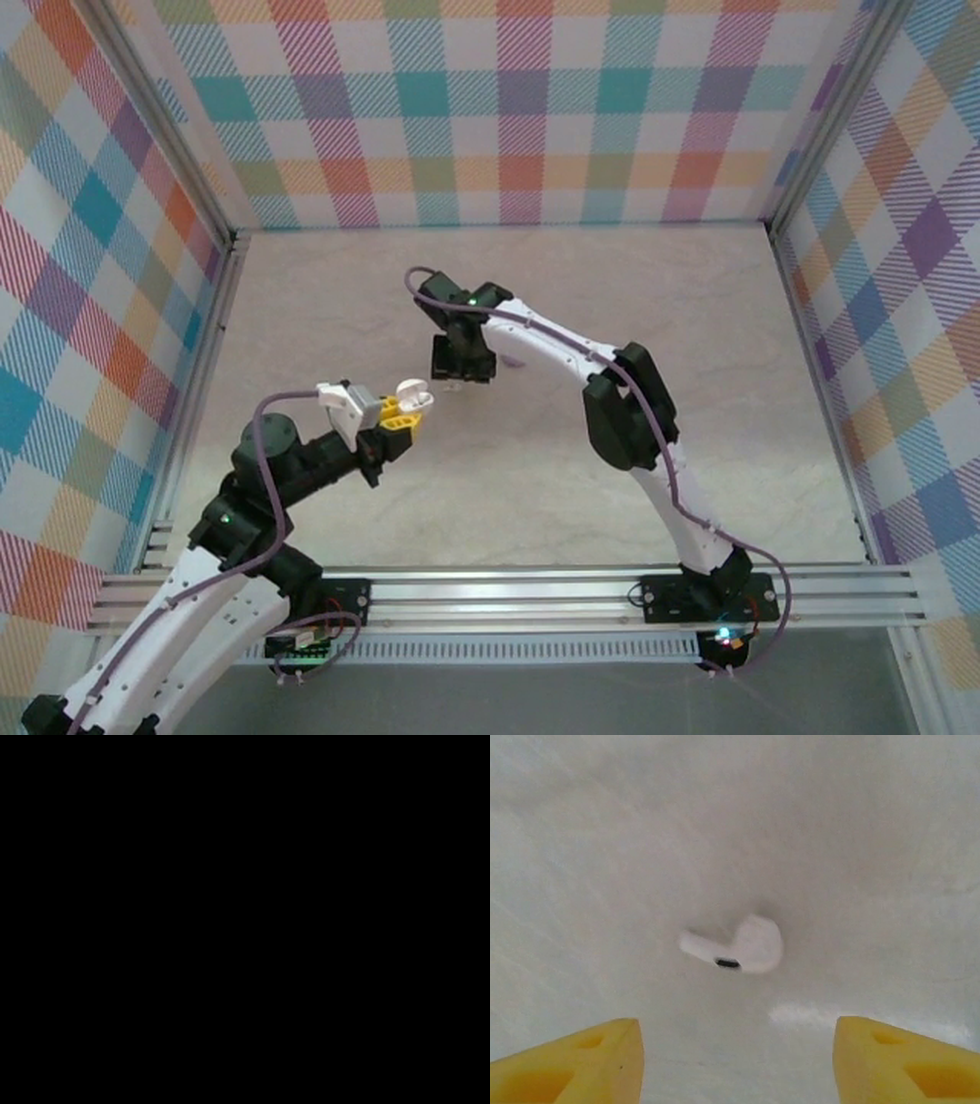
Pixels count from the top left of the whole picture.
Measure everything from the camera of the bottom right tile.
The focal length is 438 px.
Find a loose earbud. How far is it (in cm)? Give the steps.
Position in the image: (740, 945)
Edge pixels: (697, 958), (780, 938)
Size in pixels = √((780 - 697)² + (958 - 938)²) = 85 px
Actual size ≈ 2.8 cm
Depth = focal length × actual size / size in pixels = 438 × 2.8 / 85 = 14.4 cm
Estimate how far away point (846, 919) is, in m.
0.129
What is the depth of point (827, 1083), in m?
0.146
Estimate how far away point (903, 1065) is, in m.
0.069
